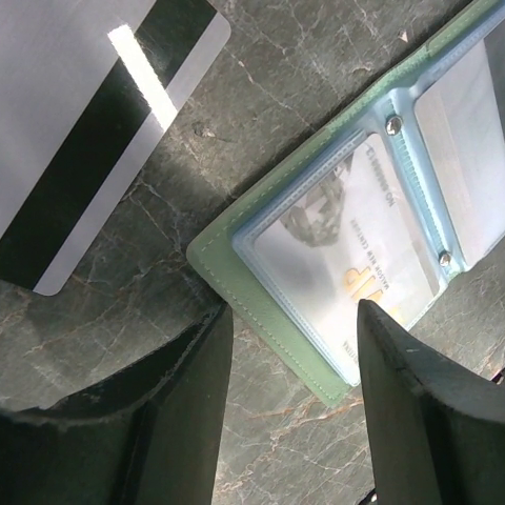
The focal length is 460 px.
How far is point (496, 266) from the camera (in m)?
0.23
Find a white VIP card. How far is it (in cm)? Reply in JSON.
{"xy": [336, 251], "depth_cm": 15.3}
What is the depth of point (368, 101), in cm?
14.7
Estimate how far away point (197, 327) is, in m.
0.12
